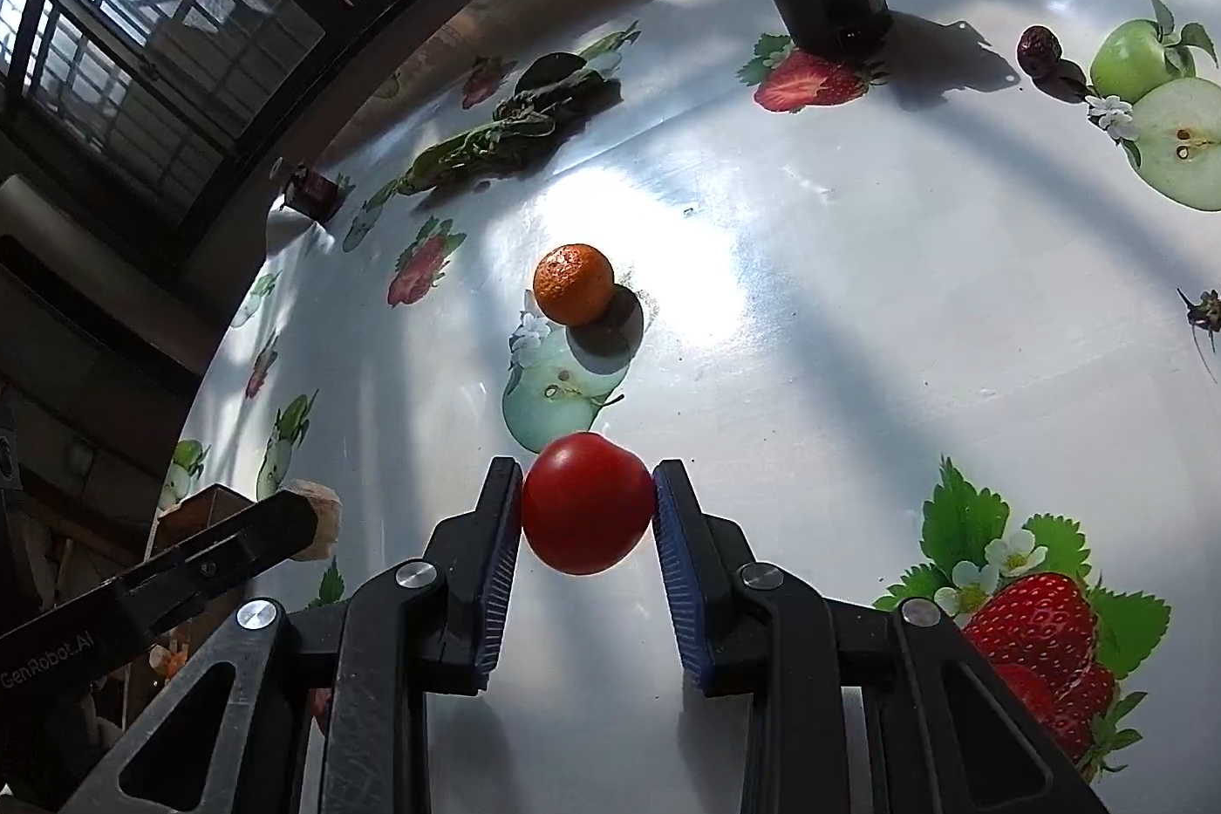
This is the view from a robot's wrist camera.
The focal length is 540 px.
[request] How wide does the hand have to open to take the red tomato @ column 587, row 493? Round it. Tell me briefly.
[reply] 3 cm or so.
